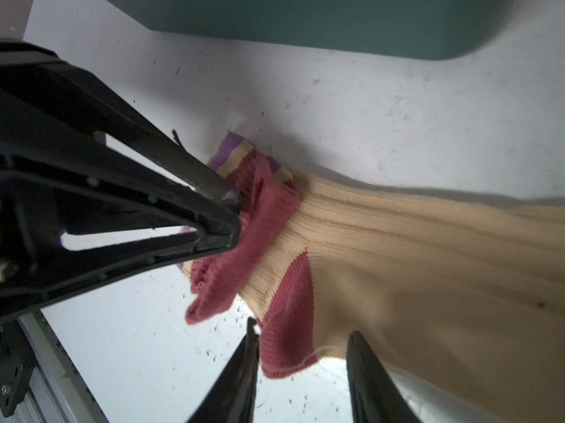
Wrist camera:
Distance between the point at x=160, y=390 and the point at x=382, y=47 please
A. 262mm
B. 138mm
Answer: A. 262mm
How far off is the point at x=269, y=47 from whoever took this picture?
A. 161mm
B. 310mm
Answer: A. 161mm
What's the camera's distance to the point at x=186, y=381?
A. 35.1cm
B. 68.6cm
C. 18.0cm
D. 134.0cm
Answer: C. 18.0cm
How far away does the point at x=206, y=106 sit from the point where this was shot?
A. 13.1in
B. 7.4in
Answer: B. 7.4in
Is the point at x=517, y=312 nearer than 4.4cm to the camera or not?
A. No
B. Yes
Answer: A. No
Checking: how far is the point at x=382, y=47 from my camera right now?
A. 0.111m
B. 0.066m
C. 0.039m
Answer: A. 0.111m
